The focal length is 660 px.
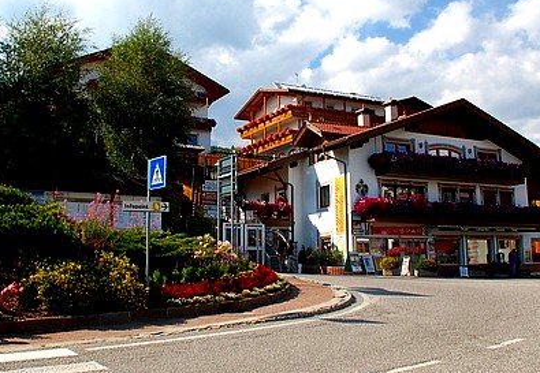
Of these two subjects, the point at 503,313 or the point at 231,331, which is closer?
the point at 231,331

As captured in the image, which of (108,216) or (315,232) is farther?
(315,232)

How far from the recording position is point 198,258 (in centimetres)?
1560

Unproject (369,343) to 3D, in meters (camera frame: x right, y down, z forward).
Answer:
(1.40, 2.20, 9.52)

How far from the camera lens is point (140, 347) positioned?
9313 millimetres

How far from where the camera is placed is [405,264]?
30.0 meters

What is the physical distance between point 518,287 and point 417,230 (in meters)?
12.5

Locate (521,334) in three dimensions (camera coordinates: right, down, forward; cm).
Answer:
(388, 227, 1055)

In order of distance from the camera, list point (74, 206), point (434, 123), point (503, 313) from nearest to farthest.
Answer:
point (503, 313), point (74, 206), point (434, 123)

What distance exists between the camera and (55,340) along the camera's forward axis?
9851mm

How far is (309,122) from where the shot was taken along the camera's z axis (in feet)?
124

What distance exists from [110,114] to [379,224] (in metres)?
13.8

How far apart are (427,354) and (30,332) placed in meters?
6.07

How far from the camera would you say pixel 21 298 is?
11.4m

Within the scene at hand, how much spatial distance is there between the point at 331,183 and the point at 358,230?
3.05 m

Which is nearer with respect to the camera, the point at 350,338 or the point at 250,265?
the point at 350,338

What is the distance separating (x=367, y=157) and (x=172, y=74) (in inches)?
410

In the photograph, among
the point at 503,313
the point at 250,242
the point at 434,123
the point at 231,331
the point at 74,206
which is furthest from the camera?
the point at 434,123

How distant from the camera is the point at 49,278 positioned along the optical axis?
11.4m

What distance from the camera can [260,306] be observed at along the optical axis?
549 inches

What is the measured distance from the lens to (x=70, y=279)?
11.5 metres

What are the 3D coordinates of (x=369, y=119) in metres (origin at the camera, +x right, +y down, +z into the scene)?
(5.80, -3.91, 38.55)

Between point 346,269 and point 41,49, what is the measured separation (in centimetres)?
1664
